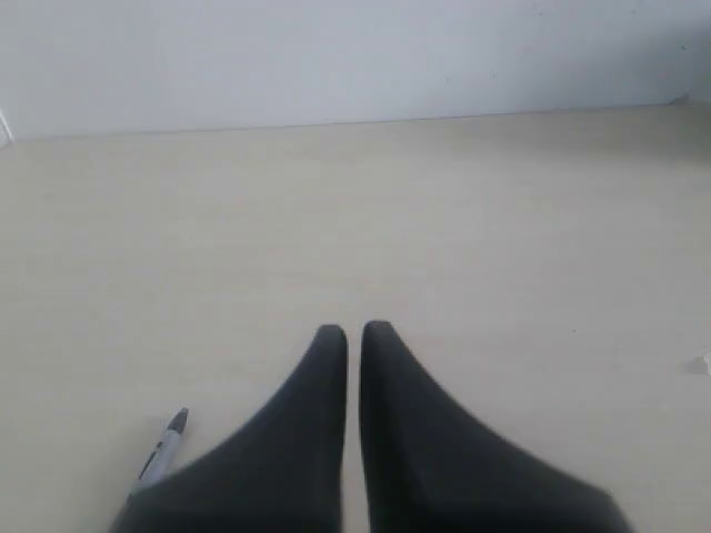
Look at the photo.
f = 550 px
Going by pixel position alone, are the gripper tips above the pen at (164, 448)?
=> Yes.
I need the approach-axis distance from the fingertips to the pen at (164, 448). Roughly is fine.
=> 152 mm.
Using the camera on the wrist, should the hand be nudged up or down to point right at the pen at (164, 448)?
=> Down.
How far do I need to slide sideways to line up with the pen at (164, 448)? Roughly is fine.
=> 109 mm to the left.
